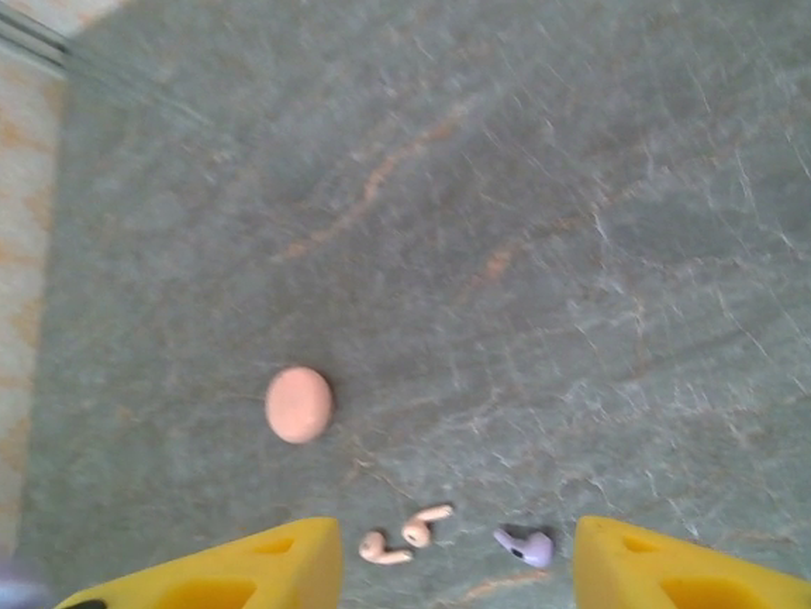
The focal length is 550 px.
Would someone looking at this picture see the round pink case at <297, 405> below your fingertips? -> No
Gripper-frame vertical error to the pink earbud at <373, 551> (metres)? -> Down 0.185 metres
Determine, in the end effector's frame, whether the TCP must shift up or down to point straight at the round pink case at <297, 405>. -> Down
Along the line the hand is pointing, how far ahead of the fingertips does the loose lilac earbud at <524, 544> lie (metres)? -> Around 0.138 metres
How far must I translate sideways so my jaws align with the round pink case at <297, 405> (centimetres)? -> Left 10.1 centimetres
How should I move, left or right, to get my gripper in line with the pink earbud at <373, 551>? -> Left
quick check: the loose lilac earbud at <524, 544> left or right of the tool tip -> Right
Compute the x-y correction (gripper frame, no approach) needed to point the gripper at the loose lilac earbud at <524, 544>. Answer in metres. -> Right 0.035 metres and down 0.149 metres
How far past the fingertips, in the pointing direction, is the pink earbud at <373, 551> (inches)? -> Around 6.5 inches
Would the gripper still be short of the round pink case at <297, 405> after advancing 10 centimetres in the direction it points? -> Yes
